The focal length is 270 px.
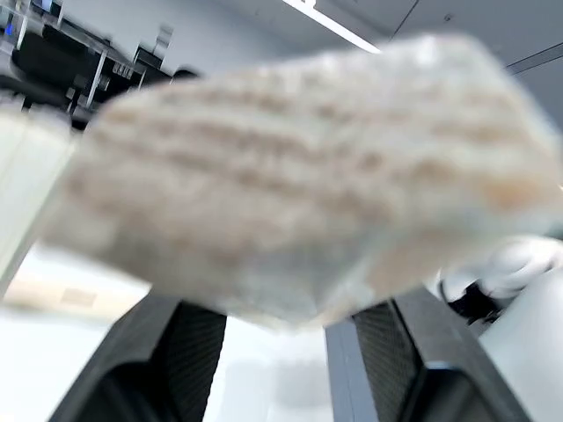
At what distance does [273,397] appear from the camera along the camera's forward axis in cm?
34.1

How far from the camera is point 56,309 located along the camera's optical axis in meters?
0.293

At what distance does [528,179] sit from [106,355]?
8.5 centimetres

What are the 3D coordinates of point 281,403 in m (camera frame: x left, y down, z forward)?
(0.008, 0.222, 0.340)

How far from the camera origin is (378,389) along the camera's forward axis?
0.232 feet

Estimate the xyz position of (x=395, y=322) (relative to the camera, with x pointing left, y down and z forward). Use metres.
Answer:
(-0.024, 0.021, 0.060)

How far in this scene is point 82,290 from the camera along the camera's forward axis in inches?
13.04

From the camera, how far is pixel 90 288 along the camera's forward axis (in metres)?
0.339

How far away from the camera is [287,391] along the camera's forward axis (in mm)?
361

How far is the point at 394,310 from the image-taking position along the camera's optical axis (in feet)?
0.202

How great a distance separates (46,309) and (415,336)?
1.231 ft

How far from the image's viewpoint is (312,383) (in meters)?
0.396

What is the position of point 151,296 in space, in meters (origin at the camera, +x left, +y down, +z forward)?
(0.033, 0.017, 0.066)

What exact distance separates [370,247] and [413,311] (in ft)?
0.081

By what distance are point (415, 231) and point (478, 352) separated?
3.1cm

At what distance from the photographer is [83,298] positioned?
0.322 meters
